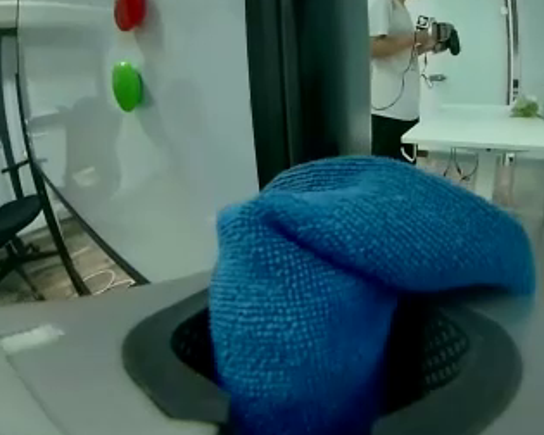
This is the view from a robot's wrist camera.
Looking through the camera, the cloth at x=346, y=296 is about 7 cm away.
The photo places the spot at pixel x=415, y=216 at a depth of 6 cm.
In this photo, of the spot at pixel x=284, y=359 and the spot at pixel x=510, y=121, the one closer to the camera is the spot at pixel x=284, y=359.
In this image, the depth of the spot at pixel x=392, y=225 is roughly 6 cm.
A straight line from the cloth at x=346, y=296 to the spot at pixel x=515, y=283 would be 5 cm long.
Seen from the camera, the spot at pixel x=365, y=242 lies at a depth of 6 cm.
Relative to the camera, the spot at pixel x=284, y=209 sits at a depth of 7 cm.
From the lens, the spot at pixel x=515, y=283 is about 6 cm away.
